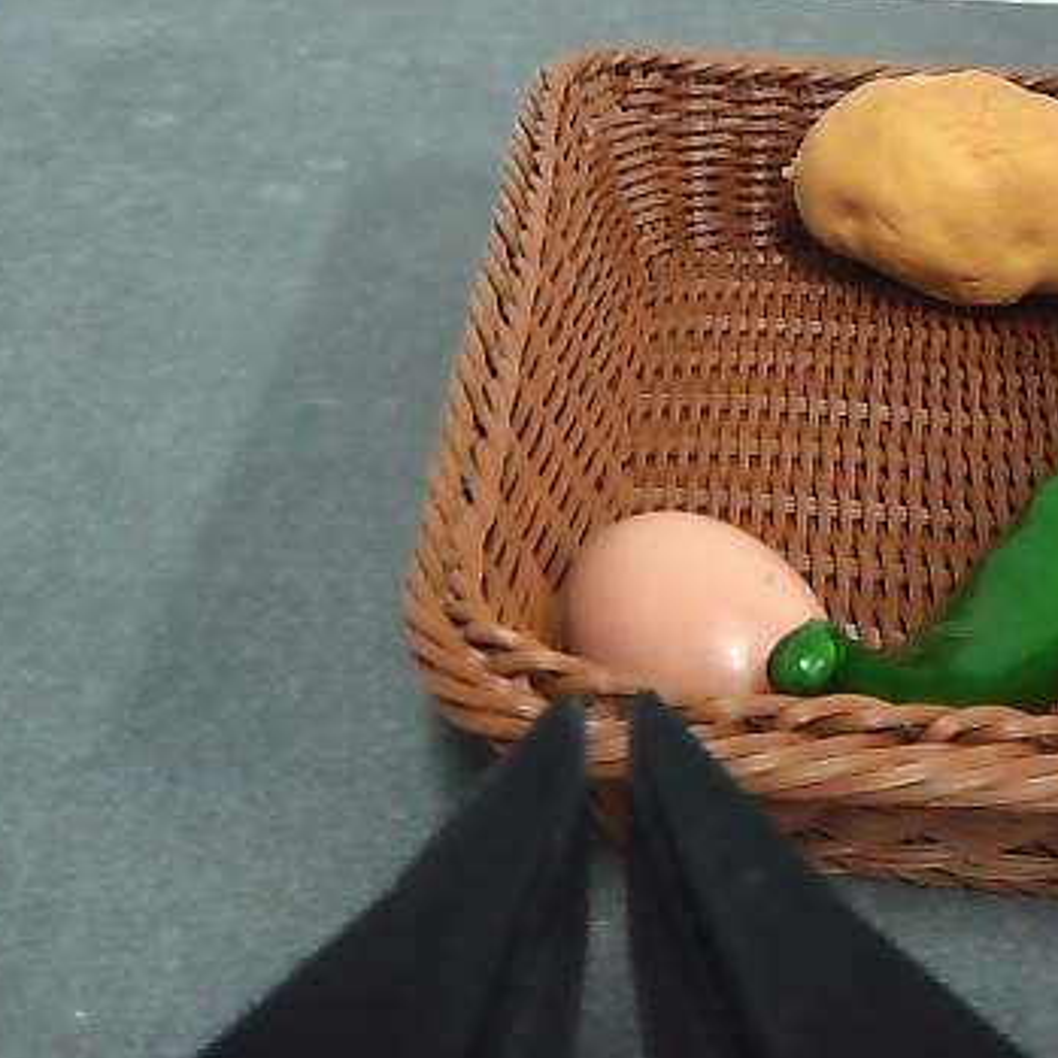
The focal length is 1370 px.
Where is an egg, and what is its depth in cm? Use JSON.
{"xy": [677, 601], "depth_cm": 24.1}
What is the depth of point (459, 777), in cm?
26.3
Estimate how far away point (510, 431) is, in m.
0.26
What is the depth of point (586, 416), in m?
0.32
